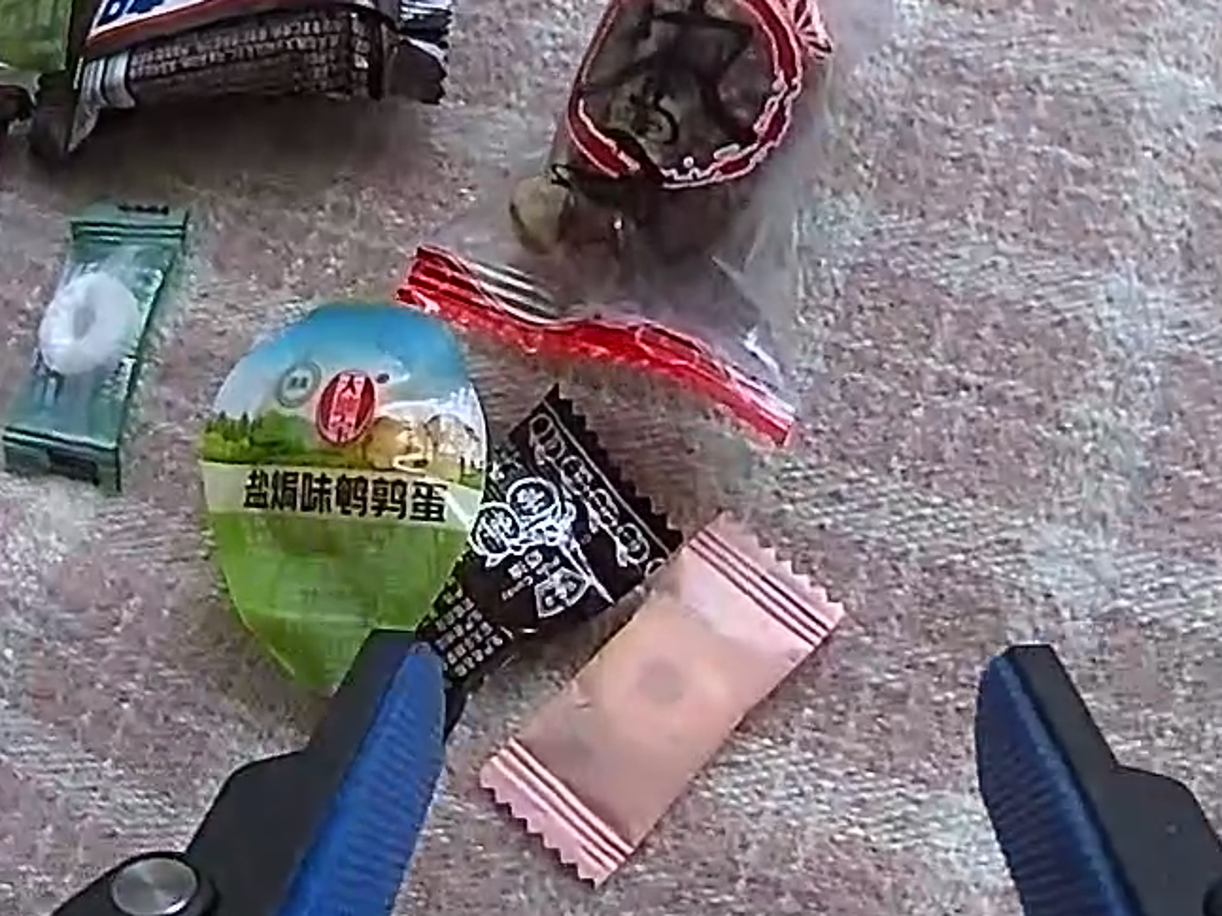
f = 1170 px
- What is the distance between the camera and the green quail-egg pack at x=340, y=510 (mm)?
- 144mm
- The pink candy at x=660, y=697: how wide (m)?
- 0.021m
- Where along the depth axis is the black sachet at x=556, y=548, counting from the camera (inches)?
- 6.0in
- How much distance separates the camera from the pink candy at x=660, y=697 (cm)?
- 14.8cm
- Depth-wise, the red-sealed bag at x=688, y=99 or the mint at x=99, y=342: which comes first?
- the red-sealed bag
